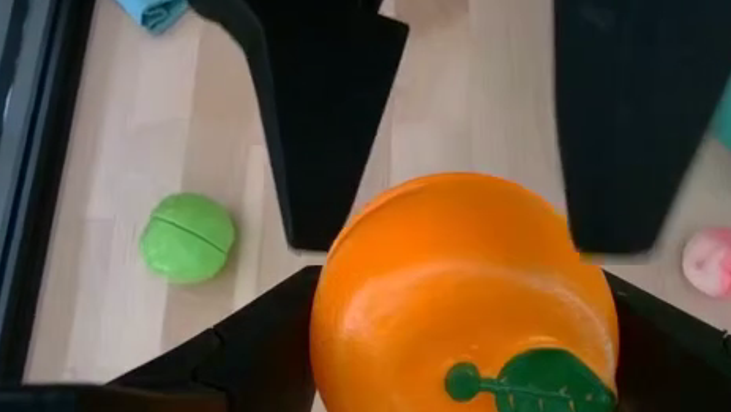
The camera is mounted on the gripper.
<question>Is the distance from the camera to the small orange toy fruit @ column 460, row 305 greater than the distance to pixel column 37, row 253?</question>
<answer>no</answer>
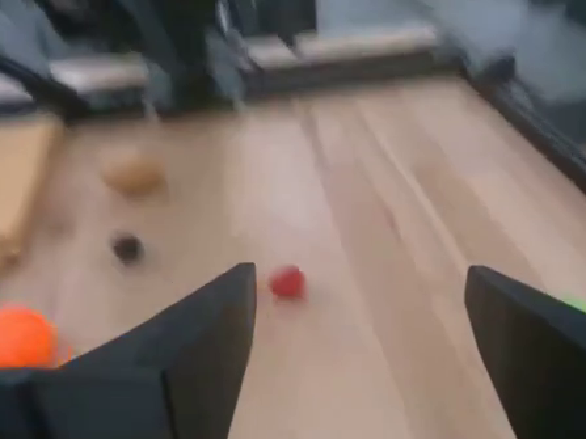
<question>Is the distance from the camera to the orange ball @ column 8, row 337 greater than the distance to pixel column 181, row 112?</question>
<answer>no</answer>
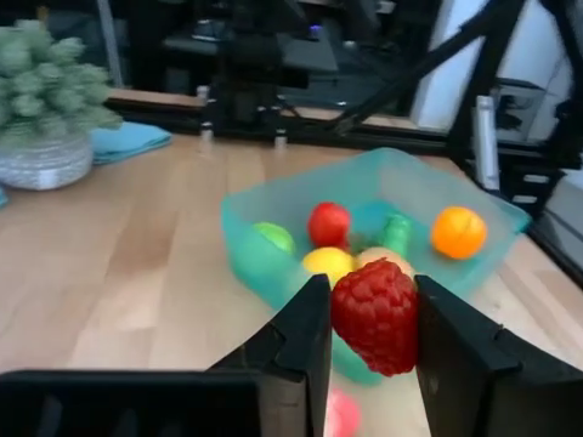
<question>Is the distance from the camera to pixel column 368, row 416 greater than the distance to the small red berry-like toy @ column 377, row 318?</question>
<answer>yes</answer>
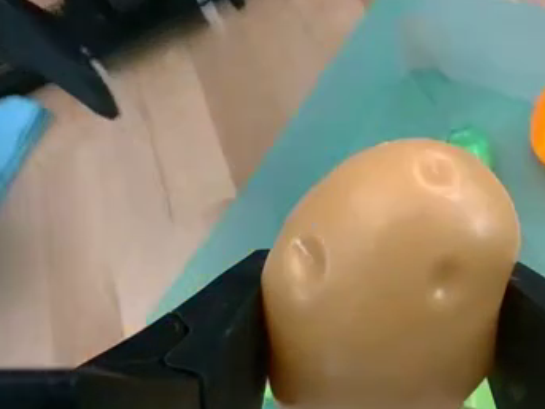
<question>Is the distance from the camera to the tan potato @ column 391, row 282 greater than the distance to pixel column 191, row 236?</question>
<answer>no</answer>
